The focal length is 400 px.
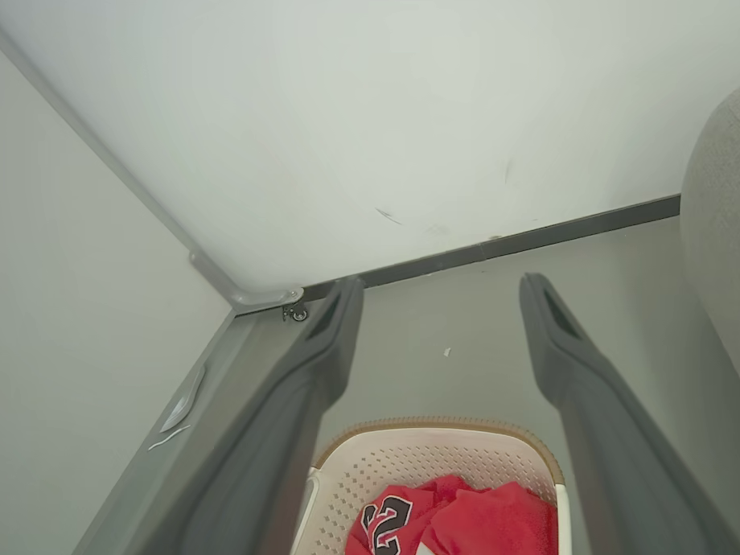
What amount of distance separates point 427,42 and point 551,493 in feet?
1.983

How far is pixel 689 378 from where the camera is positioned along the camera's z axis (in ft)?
1.530

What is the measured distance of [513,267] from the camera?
76.5cm

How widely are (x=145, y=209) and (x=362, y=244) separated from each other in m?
0.472

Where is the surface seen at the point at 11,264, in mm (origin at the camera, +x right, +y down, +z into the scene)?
(-581, -22, 705)

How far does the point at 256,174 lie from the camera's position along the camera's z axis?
2.705 ft

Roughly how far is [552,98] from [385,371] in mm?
543

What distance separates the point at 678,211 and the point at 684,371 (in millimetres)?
330

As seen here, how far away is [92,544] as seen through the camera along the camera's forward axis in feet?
2.375

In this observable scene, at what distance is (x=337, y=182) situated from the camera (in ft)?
2.594

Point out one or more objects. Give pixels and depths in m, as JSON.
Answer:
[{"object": "basket", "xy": [428, 460], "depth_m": 0.497}]

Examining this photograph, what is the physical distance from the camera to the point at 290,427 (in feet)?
0.242

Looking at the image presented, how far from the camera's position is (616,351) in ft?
1.771

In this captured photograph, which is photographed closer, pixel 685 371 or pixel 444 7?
pixel 685 371

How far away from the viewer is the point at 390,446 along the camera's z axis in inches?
19.63

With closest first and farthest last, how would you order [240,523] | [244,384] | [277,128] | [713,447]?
[240,523] < [713,447] < [277,128] < [244,384]

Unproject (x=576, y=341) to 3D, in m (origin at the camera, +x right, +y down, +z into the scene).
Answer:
(0.044, 0.014, 0.081)

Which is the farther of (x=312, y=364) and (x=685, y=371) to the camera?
(x=685, y=371)
